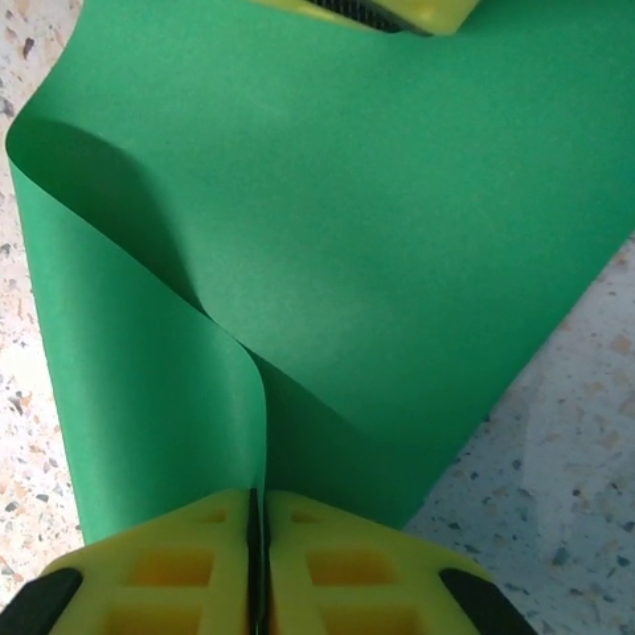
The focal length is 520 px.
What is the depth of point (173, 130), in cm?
9.0
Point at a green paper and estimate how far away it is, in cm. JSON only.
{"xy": [308, 232], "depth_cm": 8.6}
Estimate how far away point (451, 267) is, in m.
0.080
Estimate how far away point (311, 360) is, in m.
0.088
